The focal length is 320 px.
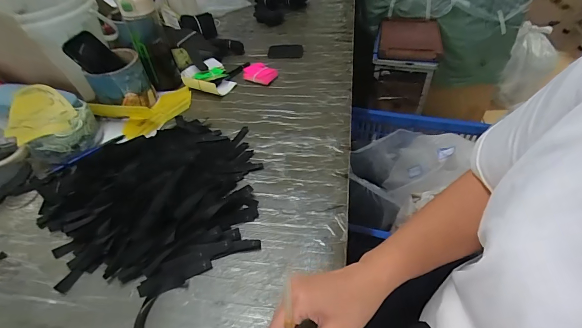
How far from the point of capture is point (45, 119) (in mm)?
543

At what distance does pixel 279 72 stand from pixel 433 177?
0.401 m

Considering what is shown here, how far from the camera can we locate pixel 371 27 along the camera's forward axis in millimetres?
1528

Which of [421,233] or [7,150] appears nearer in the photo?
[421,233]

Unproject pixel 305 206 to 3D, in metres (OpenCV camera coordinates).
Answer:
(0.022, 0.063, 0.479)

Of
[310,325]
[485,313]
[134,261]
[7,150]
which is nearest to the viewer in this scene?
[485,313]

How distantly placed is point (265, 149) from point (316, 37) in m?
0.463

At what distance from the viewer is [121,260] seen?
0.425 metres

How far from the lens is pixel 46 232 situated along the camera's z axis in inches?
18.64

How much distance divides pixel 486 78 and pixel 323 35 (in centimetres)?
105.0

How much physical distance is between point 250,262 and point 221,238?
0.053 m

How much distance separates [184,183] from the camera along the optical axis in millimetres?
492

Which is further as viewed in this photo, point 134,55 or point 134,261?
point 134,55

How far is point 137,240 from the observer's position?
434 mm

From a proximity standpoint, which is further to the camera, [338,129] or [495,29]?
[495,29]

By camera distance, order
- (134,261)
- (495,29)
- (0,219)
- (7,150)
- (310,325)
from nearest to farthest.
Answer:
(310,325)
(134,261)
(0,219)
(7,150)
(495,29)

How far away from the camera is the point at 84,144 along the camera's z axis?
1.912ft

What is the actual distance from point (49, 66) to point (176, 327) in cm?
55.0

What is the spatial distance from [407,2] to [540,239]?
1426 millimetres

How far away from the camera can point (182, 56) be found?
758 millimetres

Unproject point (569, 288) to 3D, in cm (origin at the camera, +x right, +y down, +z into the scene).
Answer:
(14.4, 6.5, 17.0)

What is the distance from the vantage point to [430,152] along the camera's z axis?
725 millimetres

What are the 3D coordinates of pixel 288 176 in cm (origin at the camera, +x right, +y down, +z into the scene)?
(-0.4, 2.0, 52.5)
